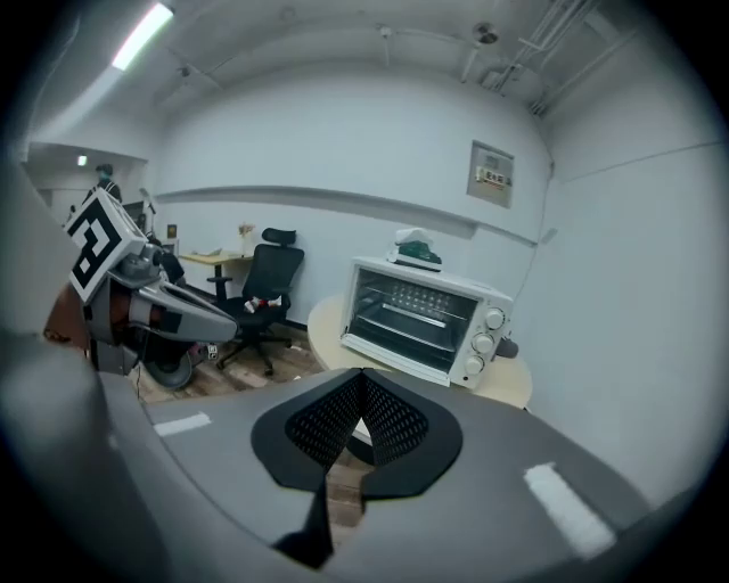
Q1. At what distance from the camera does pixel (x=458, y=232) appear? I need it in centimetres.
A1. It's roughly 138.5 cm from the lens.

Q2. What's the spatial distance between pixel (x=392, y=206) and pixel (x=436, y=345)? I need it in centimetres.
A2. approx 129.9 cm

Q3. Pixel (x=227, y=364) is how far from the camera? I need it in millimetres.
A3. That's 1040 mm.

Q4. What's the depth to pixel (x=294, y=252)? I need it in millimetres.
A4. Looks like 1524 mm.

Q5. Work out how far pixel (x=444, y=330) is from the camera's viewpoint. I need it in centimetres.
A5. Around 56.2 cm.

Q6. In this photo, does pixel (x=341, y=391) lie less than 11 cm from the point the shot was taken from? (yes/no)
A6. yes

